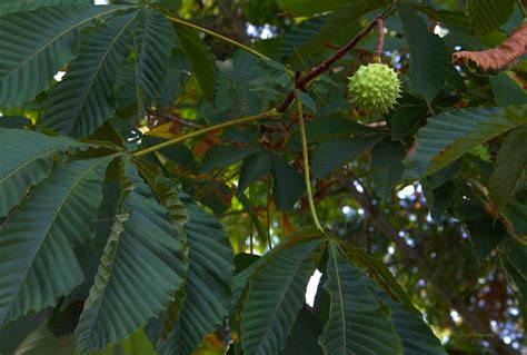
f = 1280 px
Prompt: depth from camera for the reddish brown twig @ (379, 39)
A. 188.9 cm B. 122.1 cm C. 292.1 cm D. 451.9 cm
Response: B

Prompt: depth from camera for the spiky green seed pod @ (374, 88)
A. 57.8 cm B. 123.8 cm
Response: B

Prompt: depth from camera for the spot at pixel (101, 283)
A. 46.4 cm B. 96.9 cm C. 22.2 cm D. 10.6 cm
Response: B

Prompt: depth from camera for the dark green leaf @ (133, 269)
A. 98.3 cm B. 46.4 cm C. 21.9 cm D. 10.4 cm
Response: A

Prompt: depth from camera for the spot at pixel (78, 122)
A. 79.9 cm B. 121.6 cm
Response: B

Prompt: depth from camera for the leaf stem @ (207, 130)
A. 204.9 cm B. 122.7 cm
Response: B

